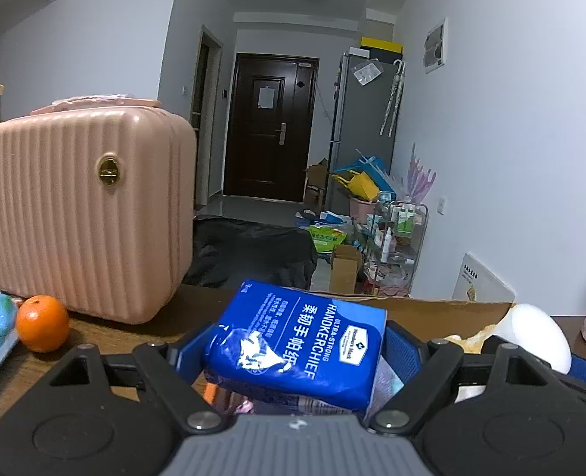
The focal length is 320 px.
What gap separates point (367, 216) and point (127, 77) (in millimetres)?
2242

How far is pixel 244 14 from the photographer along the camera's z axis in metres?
3.650

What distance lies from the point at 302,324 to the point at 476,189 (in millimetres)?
1439

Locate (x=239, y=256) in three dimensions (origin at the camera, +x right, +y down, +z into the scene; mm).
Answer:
(-190, 64, 1134)

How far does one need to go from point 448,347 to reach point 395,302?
241 millimetres

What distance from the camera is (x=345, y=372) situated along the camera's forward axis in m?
0.113

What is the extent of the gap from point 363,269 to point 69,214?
81.01 inches

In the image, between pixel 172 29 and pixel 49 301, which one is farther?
pixel 172 29

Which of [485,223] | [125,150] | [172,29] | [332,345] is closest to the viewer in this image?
[332,345]

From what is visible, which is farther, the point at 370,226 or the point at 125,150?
the point at 370,226

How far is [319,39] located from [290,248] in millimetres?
4041

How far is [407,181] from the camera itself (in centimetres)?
229.1

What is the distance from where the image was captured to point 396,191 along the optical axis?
2.134 meters

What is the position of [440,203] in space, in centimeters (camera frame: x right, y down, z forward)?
(82.0, -19.9, 165.8)

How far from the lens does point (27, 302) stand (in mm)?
247

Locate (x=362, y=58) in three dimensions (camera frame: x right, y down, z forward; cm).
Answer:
(60.8, -159.6, 249.6)

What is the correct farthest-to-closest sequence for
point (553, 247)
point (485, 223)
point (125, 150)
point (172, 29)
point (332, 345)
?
point (172, 29)
point (485, 223)
point (553, 247)
point (125, 150)
point (332, 345)

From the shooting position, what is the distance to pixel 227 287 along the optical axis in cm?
113.3

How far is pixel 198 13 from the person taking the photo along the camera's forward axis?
2.527 meters

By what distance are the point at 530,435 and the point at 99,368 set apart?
0.111 metres

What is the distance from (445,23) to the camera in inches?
60.32

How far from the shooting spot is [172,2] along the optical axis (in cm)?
196.4

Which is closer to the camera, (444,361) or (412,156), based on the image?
(444,361)
